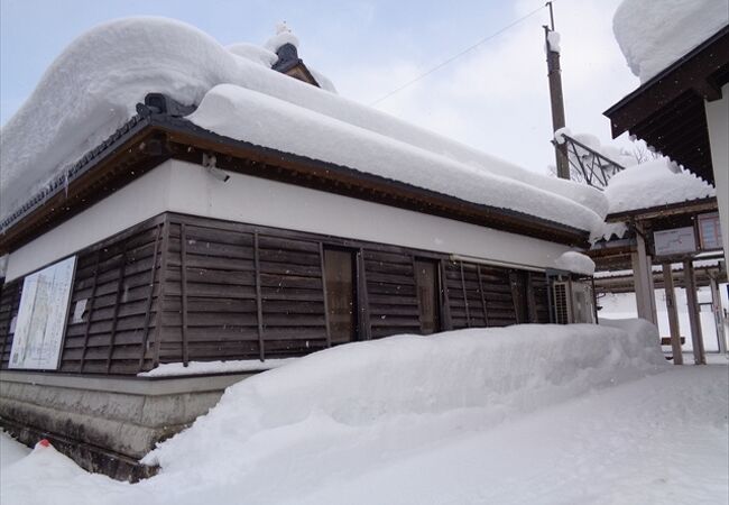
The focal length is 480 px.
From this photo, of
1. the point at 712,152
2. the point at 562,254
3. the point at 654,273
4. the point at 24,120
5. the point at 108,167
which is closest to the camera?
the point at 712,152

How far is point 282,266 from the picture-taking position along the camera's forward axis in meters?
6.32

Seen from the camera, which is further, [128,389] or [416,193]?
[416,193]

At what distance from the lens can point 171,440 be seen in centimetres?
474

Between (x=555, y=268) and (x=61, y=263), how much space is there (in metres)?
9.99

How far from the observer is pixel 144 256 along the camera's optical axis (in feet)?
19.1

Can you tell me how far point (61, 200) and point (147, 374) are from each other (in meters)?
3.87

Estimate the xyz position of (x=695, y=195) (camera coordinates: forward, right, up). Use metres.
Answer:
(10.73, 7.42, 1.27)

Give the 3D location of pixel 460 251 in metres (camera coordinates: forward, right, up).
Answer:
(9.03, 1.81, 0.01)

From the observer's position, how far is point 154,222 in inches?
222

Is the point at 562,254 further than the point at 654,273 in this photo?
No

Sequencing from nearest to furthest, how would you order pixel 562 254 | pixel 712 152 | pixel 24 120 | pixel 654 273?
pixel 712 152
pixel 24 120
pixel 562 254
pixel 654 273

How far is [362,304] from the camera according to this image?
722 cm

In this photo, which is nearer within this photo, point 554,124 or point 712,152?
point 712,152

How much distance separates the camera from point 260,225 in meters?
6.23

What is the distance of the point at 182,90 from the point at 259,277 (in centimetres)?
238

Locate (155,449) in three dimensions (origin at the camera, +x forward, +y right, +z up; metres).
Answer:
(4.71, -2.06, -1.94)

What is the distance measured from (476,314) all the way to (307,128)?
16.2 ft

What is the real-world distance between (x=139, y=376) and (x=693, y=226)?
12.3m

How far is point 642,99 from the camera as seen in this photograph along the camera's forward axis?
5.05 metres

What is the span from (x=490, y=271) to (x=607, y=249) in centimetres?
544

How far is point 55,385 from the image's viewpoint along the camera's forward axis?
7.41 metres

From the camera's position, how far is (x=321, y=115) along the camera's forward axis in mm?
6777
